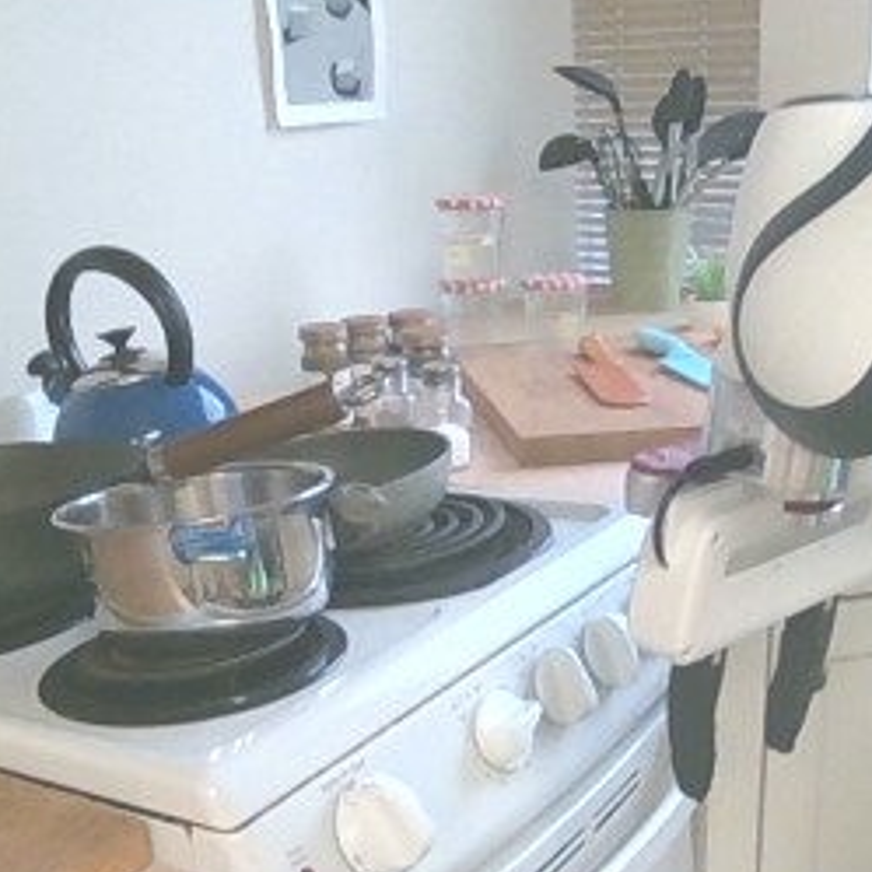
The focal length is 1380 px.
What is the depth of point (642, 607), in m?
0.68
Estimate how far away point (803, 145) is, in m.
0.62
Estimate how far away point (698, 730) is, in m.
0.73
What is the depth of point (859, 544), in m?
0.77
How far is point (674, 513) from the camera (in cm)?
65.0
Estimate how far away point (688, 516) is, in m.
0.66
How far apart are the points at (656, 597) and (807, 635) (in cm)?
15.1
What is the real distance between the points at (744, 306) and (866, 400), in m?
0.07
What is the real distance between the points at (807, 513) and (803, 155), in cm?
17.1
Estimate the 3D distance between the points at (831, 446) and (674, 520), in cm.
11.3
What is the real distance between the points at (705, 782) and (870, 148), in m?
0.35
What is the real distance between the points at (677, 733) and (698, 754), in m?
0.02
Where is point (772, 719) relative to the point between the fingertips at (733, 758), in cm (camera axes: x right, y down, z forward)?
2.7, -2.1, 2.5
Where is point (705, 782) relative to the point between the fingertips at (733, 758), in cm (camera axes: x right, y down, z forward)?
-2.2, 1.0, -4.0
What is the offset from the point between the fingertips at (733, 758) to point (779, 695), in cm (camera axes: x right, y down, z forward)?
2.9, -3.5, 1.6
